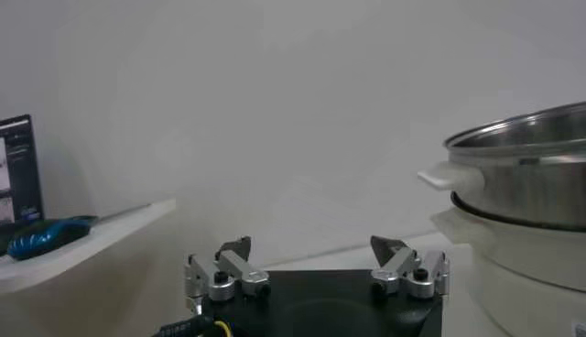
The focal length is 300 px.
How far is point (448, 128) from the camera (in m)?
0.62
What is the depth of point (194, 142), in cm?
67.4
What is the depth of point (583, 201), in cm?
22.5
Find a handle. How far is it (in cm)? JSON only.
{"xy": [459, 178], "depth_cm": 30.2}
